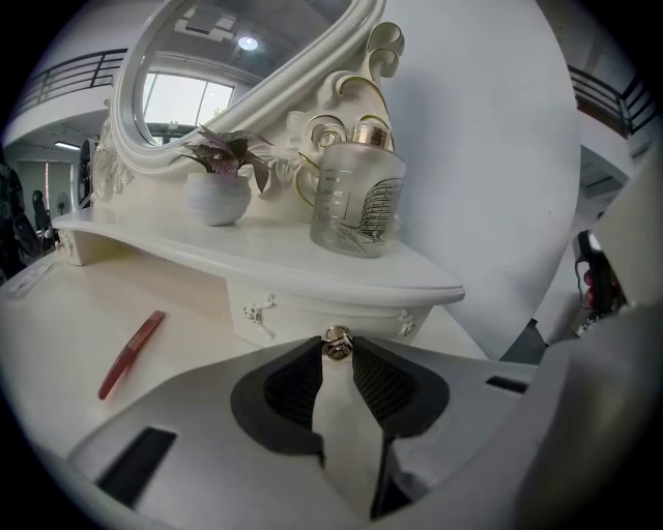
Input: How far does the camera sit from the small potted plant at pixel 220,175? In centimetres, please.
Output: About 9.2 cm
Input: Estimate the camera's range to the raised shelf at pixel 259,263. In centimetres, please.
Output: About 7.8 cm
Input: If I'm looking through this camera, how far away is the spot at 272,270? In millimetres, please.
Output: About 76 mm
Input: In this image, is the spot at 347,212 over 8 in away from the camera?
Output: No
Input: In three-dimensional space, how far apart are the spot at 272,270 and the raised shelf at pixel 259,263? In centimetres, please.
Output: About 1.0 cm
